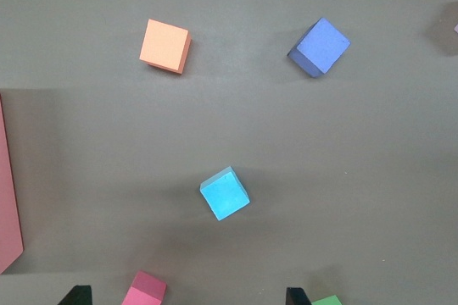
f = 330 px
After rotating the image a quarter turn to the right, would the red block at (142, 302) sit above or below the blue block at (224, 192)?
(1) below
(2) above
2
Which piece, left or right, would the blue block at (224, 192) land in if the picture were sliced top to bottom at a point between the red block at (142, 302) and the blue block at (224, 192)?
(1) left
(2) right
2
